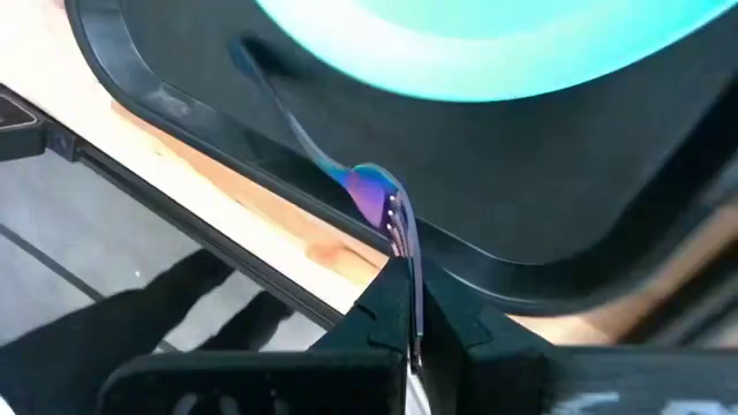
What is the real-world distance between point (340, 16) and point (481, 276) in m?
0.161

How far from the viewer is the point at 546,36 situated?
0.166 meters

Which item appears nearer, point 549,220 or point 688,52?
point 688,52

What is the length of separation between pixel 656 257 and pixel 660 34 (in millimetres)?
102

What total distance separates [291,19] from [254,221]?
0.450 ft

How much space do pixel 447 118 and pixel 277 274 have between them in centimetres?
16.7

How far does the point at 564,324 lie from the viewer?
22.2cm

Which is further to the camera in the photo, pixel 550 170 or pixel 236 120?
pixel 236 120

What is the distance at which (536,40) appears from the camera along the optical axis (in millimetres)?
168

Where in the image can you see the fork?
(345, 173)

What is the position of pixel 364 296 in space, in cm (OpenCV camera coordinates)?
(-0.2, 1.8, 7.8)

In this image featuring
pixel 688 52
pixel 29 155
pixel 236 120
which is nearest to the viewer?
pixel 688 52

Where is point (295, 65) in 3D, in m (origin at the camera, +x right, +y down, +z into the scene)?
(-0.047, -0.084, 0.219)

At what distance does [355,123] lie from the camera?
22.1 centimetres

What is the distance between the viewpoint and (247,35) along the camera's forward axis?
223 millimetres

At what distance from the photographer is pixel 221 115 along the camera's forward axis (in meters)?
0.248

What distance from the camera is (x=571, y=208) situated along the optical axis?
0.196m

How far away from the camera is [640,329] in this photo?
8.04 inches
